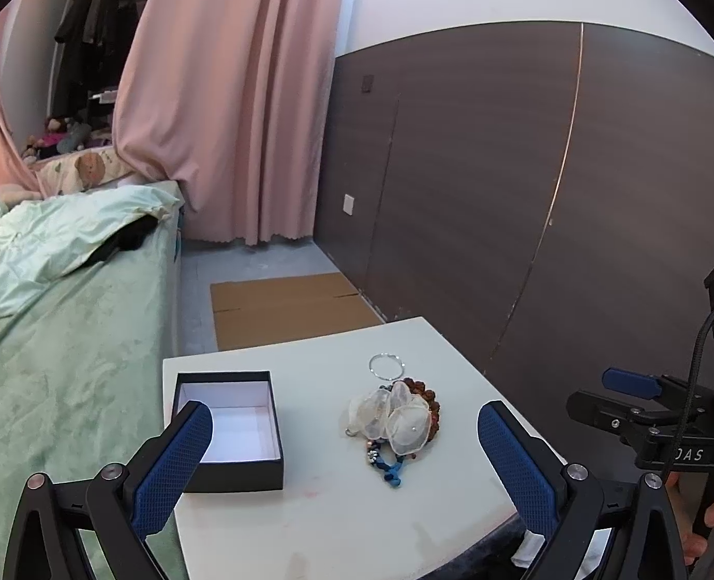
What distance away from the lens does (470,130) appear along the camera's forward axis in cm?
82.0

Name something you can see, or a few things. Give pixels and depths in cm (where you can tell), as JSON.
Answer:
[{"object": "small white table", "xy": [340, 535], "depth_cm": 22.5}, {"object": "thin silver bangle", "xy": [385, 367]}, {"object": "open black box", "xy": [232, 428], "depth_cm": 30.8}, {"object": "brown bead bracelet", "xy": [426, 390]}, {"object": "green-covered bed", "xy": [40, 343]}, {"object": "dark wood wall", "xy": [547, 198], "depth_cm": 64.3}]

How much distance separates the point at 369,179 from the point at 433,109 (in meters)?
0.47

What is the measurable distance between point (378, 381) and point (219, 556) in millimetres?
298

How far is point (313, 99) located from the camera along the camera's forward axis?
4.810 feet

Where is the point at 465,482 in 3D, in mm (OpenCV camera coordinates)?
(123, 209, 289)

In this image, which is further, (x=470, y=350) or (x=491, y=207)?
(x=470, y=350)

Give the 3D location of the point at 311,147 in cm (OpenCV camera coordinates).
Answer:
(-24.1, -78.5, 161.9)

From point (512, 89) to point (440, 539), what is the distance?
950 millimetres

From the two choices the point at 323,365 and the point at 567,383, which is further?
the point at 567,383

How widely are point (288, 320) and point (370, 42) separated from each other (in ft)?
4.53

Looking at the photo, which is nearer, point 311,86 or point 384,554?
point 384,554

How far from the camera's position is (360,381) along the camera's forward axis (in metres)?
0.41

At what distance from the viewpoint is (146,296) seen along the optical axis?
0.51 meters

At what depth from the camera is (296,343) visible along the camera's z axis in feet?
1.52

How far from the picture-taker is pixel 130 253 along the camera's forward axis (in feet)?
2.11

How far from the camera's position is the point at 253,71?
125.5 cm

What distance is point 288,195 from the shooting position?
66.87 inches
